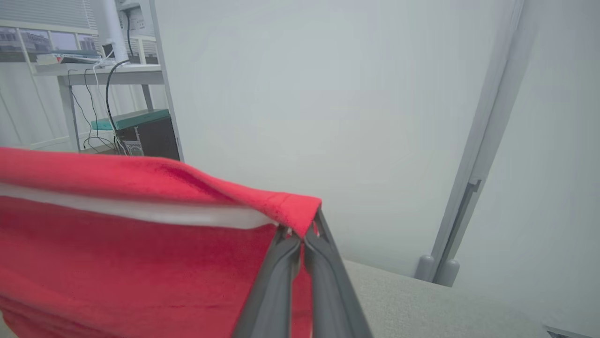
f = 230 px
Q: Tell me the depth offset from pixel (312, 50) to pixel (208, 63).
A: 0.131 m
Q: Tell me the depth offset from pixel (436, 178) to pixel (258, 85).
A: 0.095 m
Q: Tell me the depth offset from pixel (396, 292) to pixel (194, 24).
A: 0.272 m
